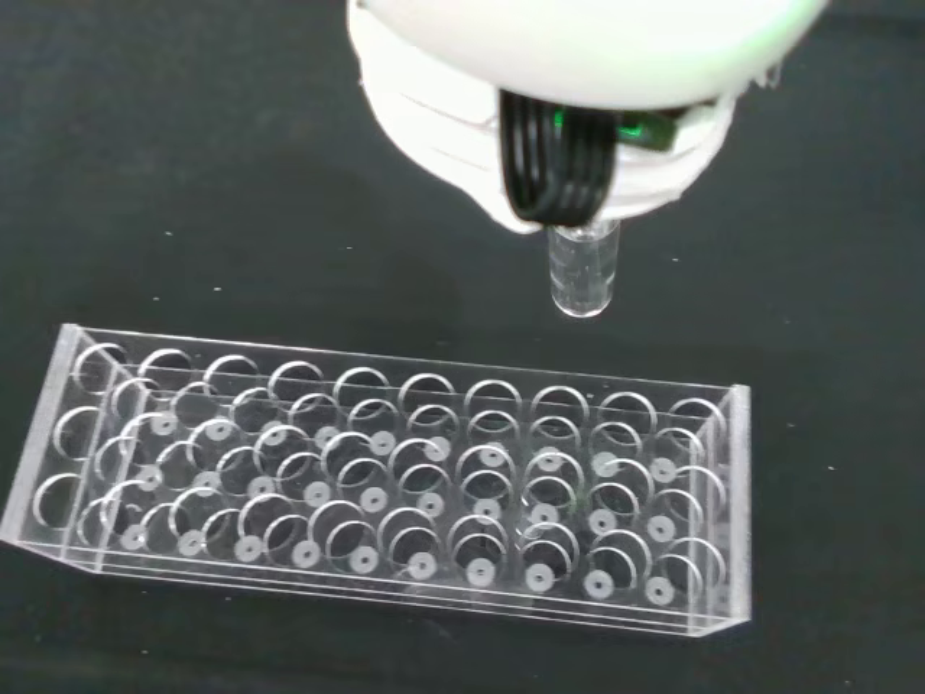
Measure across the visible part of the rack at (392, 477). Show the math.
Actual size ≈ 25.0 cm
Edge pixels: (23, 447), (748, 514)
Apparent size = sqrt((748 - 23)^2 + (514 - 447)^2) = 728 px
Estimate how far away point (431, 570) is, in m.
0.360
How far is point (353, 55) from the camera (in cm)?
46.2
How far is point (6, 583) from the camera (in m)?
0.364
